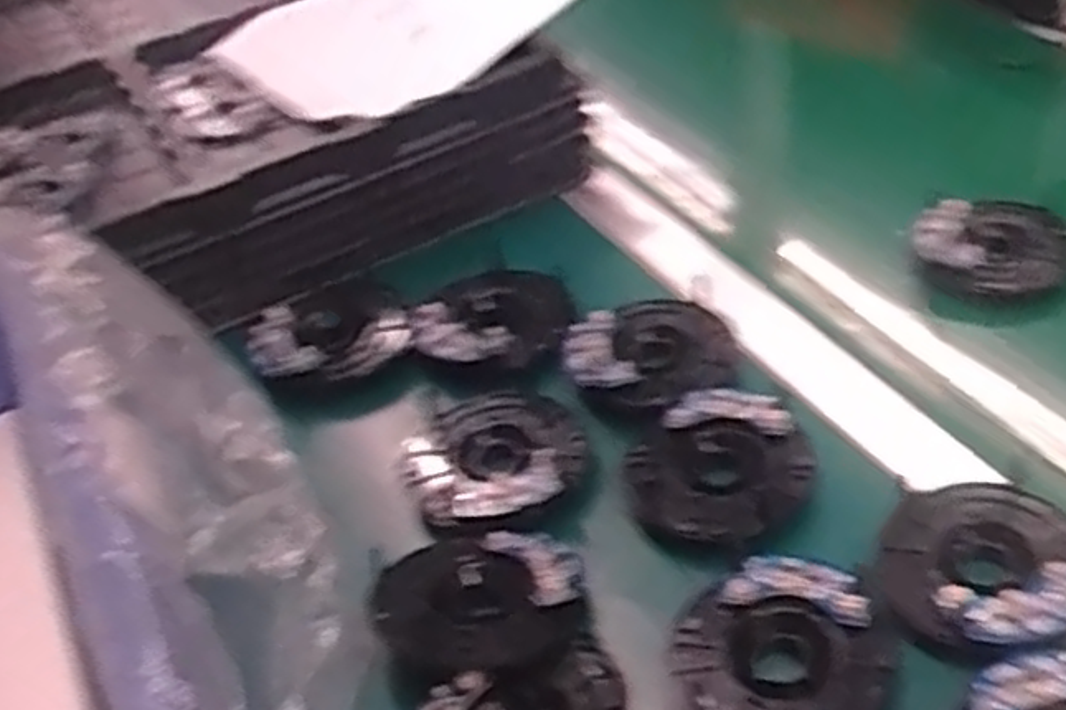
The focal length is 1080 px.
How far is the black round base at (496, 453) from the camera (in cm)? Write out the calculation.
Endpoints: (398, 461), (593, 461)
Physical size ≈ 10.7 cm
Size in pixels = 593 − 398 = 195 px
Distance = focal length × physical size ÷ size in pixels = 1080 × 10.7 ÷ 195 = 59.3 cm
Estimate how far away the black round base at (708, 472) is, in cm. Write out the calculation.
Endpoints: (622, 472), (817, 472)
Physical size ≈ 10.3 cm
Size in pixels = 817 − 622 = 195 px
Distance = focal length × physical size ÷ size in pixels = 1080 × 10.3 ÷ 195 = 57.0 cm
